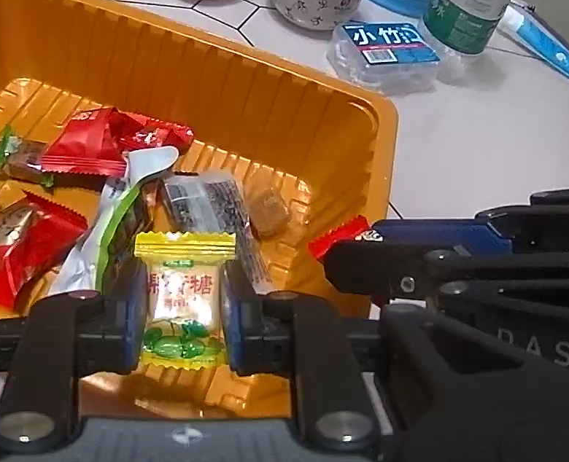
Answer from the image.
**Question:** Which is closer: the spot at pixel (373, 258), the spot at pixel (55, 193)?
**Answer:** The spot at pixel (373, 258) is the nearer one.

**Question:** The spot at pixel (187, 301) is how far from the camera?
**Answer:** About 154 millimeters.

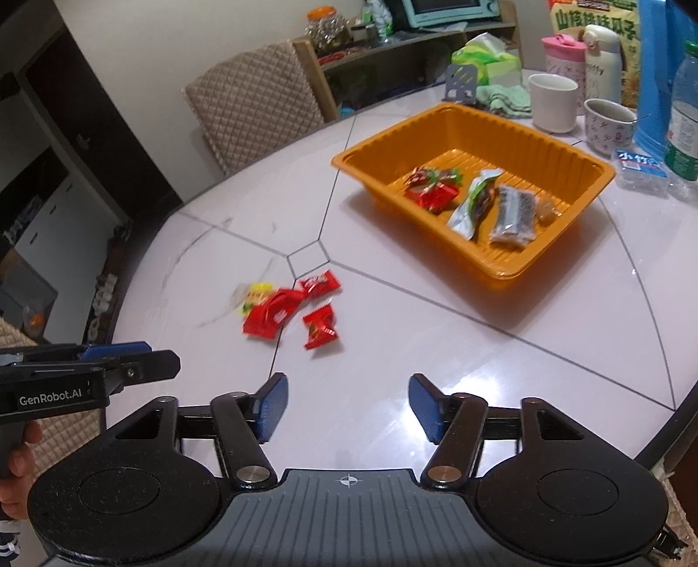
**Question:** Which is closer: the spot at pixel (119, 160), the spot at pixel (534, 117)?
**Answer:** The spot at pixel (534, 117) is the nearer one.

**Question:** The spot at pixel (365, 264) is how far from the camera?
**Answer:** About 357 millimeters.

